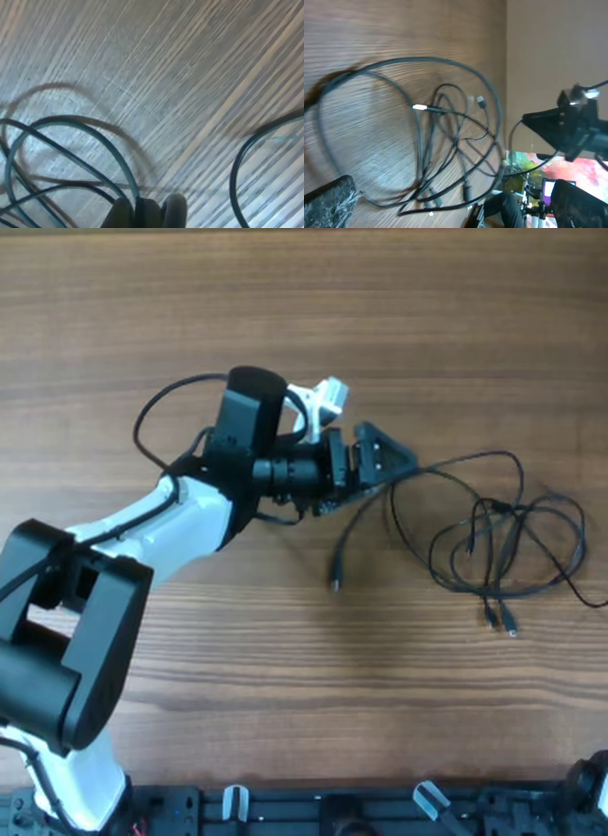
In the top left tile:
### What distance separates pixel (41, 28) from the camera? Round it. Tell me briefly.
The depth is 20 centimeters.

### How far away from the viewer does pixel (140, 66) sit? Round it. Tell me briefly.
20 centimeters.

### I wonder if pixel (214, 207) is further away from the camera than pixel (116, 41).
yes

### Need depth of pixel (203, 58) from the camera. Round it. Tell me briefly.
That's 19 centimeters.

